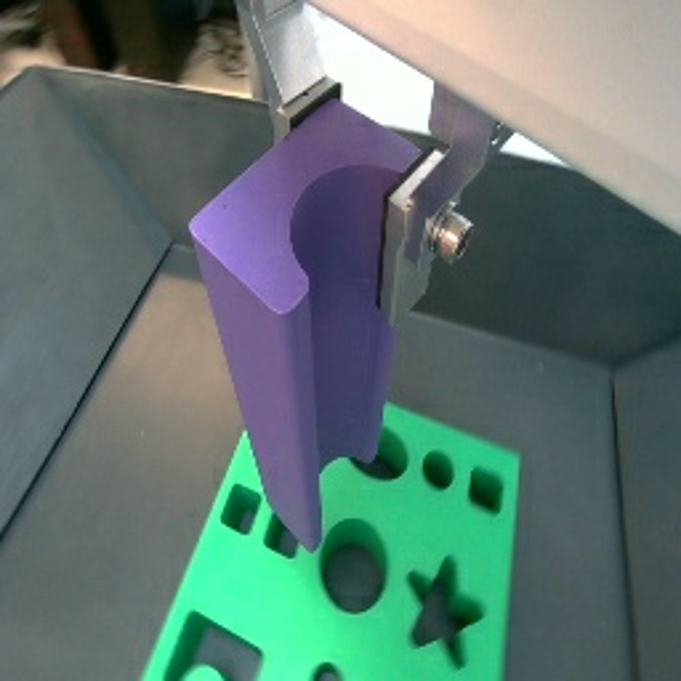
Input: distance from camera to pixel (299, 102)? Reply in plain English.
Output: From the lens, pixel (299, 102) is about 5.0 in away.
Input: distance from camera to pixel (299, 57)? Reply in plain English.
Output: From the lens, pixel (299, 57) is about 5.0 in away.
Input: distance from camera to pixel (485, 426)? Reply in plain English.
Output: From the lens, pixel (485, 426) is about 16.5 in away.
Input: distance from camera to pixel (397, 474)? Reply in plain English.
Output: From the lens, pixel (397, 474) is about 15.5 in away.
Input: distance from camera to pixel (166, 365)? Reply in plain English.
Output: From the lens, pixel (166, 365) is about 18.1 in away.
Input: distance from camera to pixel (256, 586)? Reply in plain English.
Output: From the lens, pixel (256, 586) is about 12.2 in away.
